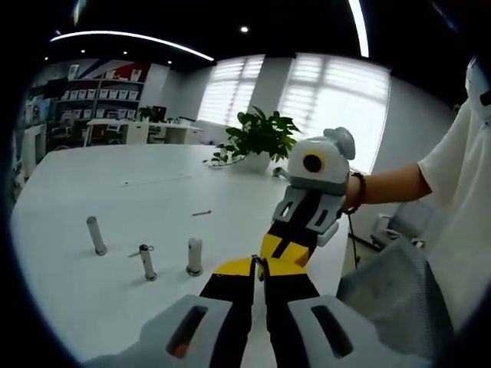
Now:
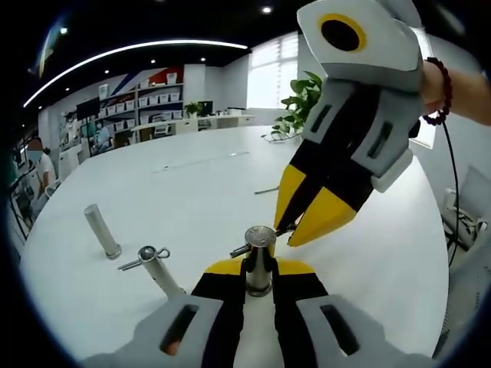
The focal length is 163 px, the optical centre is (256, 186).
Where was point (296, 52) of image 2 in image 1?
[257, 74]
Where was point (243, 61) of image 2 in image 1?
[205, 73]
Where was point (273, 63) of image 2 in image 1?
[233, 80]
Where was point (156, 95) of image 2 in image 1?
[117, 89]
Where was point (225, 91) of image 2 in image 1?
[181, 99]
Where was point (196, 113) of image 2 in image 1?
[148, 118]
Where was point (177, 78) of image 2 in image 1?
[140, 76]
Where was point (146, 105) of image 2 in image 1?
[106, 98]
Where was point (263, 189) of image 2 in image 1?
[199, 212]
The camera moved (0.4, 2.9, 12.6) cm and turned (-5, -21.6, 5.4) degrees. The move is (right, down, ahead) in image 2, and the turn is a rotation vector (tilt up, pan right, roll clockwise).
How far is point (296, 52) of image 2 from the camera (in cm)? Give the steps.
Match in image 1: (257, 74)
Lens distortion: too large to triangulate
Depth by eye ≈ 235.0 cm
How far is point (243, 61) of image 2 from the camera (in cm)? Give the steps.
Match in image 1: (205, 73)
Lens distortion: too large to triangulate
Depth by eye ≈ 368.5 cm
